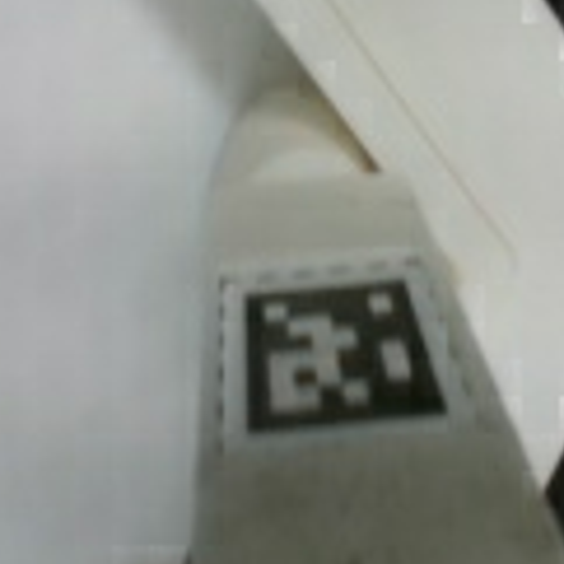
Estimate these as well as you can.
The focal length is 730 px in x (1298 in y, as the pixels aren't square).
Is the point at (524, 128) in excess of 5cm from the lens? True or false?
True.
Camera distance of the point at (431, 2)? Answer in centimeters. No need to be exact. Tell me briefly.
Estimated at 11cm.
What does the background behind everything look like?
It is a plain, pale whitish-grey surface on the left, with off-white material on the right.
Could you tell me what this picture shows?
It is a blurry close-up of a pale grey, tapering piece with a square black-and-white marker on it, next to off-white material that slants across the upper right.
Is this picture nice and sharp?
No, it is quite blurry and looks low in resolution.
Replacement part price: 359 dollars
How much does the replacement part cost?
The replacement part costs 359 dollars.
Estimate the real-world distance between the point at (543, 328) and the point at (431, 2). Answer in centimeters. No need to be exact. Tell me briefly.
About 4cm.
